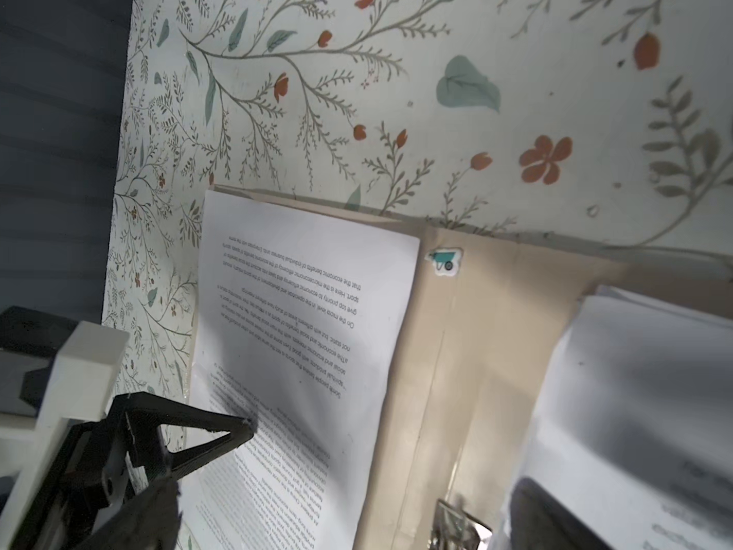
> L/R offset to the tiny sticker at (x=443, y=261) from the tips?
45 millimetres to the right.
> What depth would a depth sensor at the camera report for the tiny sticker at (x=443, y=261)?
Roughly 153 millimetres.
> Which one, up or down in the camera frame, makes the tool point straight at the tiny sticker at (x=443, y=261)?
Up.
